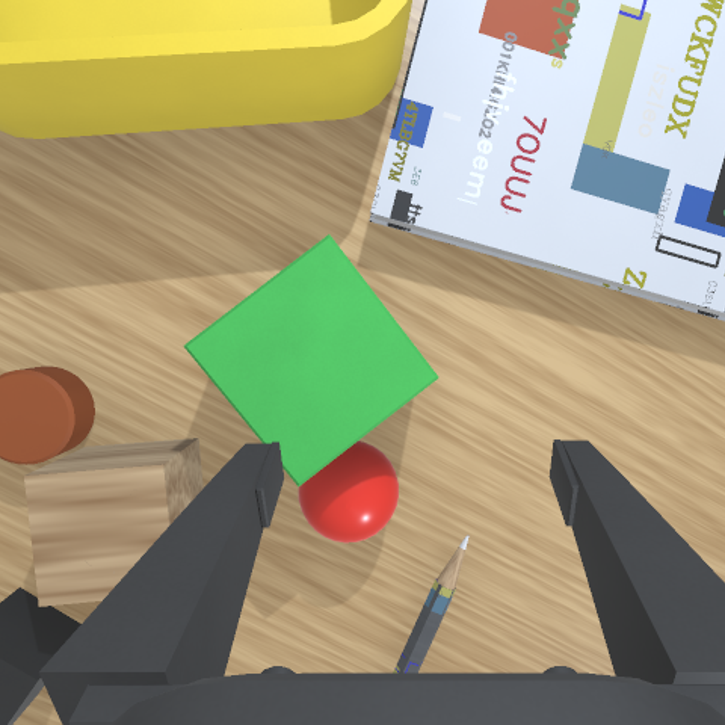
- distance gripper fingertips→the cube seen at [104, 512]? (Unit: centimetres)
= 12.5
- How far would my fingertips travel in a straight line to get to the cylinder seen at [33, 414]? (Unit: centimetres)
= 16.4
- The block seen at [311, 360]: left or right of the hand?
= left
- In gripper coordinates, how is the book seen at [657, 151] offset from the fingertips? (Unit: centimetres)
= right by 9.7, up by 5.3, forward by 13.3
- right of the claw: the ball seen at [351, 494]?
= no
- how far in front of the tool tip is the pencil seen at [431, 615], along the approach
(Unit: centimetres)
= 6.1
